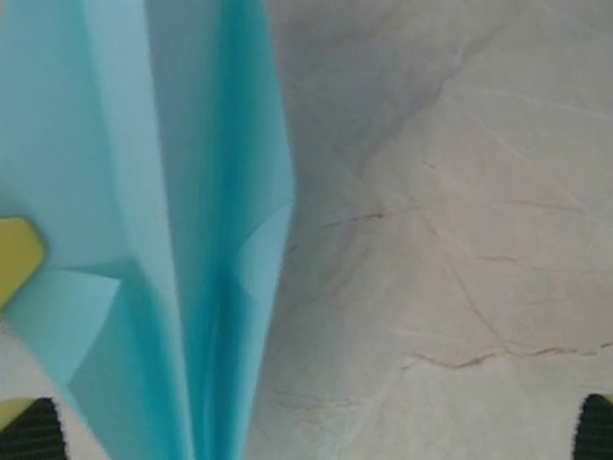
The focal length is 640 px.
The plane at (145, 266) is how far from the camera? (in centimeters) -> 19.6
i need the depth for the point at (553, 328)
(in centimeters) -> 18.1
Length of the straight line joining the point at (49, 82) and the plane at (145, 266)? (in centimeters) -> 6.3
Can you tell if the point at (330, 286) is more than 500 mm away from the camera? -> nope
